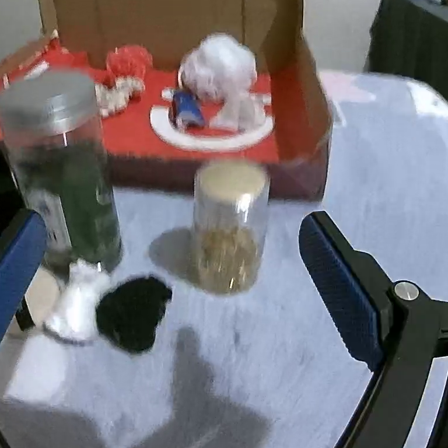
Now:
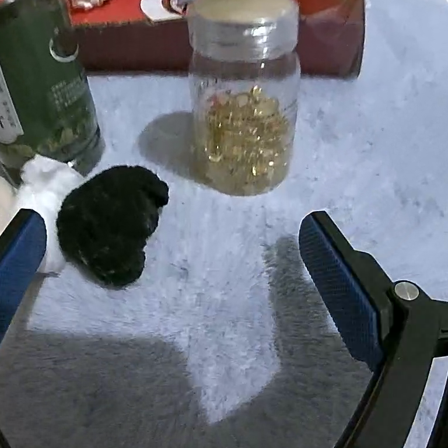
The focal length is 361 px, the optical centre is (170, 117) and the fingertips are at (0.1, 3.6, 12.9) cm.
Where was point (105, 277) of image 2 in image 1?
[130, 348]
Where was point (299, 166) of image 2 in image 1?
[264, 276]
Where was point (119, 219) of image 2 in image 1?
[140, 312]
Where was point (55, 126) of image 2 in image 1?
[94, 243]
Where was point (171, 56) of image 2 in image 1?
[176, 181]
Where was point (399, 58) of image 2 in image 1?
[361, 179]
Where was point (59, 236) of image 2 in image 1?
[97, 320]
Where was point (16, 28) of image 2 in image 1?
[72, 174]
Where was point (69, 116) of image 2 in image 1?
[104, 236]
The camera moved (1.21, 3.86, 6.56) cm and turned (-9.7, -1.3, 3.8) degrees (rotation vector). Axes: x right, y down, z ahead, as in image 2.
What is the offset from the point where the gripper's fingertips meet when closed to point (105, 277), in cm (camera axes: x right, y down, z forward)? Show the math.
In image 1: (130, 348)
Lens distortion: noticeable, but triangulation still works here
Corrected for the turn = (130, 348) rotated by (9.7, 1.3, -3.8) degrees = (153, 271)
Shift in x = 153 − 105 = 48 px
Pixels from centre = 153 − 170 = -17 px
Depth = (focal length × move right − pixels from centre × move ahead) / shift = (361 × 1.21 − (-17) × 6.56) / 48 = (436.81 − (-111.52)) / 48 = 548.33 / 48 = 11.4 cm
Right of the camera ≈ -2.2 cm
Down from the camera ≈ 5.5 cm
From the fingertips = (right, down, depth) − fingertips = (-2.2, 5.5, 11.4) − (0.1, 3.6, 12.9) = (-2.3, 1.9, -1.5) cm
Would the fingertips close on that exact spot? maybe
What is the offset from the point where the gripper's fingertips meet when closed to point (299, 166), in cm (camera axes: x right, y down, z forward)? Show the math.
In image 1: (264, 276)
Lens distortion: too large to triangulate
Depth by eye ≈ 15.6 cm
Right of the camera ≈ 5.9 cm
Down from the camera ≈ 2.2 cm
From the fingertips = (right, down, depth) − fingertips = (5.9, 2.2, 15.6) − (0.1, 3.6, 12.9) = (5.8, -1.4, 2.7) cm
Would the fingertips close on that exact spot? no
